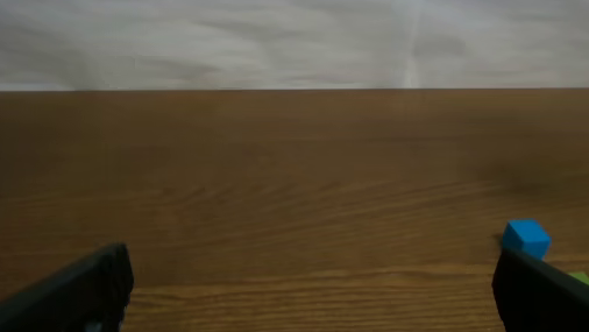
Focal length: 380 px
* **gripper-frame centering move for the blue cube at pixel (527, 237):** right by 17.9 cm and down by 15.5 cm
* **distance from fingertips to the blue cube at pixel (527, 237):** 30.5 cm
